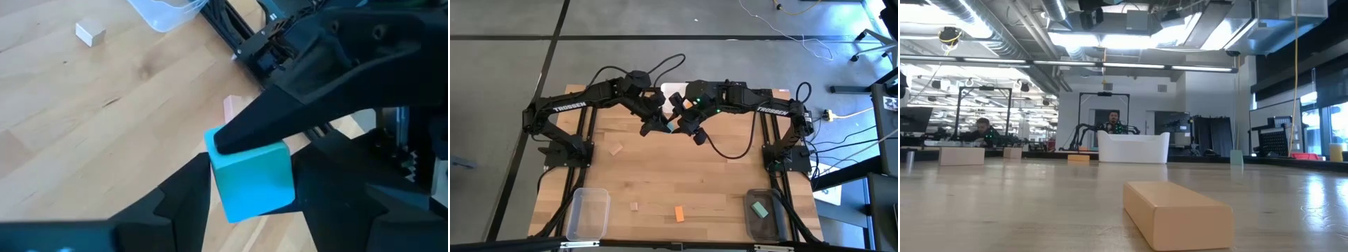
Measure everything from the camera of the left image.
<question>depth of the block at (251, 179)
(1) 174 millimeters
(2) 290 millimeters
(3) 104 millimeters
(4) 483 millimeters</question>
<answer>3</answer>
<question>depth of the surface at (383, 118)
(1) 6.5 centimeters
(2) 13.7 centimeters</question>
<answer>2</answer>
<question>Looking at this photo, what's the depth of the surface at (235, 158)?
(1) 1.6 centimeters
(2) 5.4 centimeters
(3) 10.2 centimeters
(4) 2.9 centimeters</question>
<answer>3</answer>
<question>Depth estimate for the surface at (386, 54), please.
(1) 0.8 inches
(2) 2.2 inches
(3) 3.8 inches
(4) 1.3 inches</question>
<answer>3</answer>
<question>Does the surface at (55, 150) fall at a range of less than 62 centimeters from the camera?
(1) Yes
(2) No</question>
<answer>1</answer>
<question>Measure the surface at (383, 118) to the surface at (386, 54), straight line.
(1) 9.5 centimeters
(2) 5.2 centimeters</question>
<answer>2</answer>
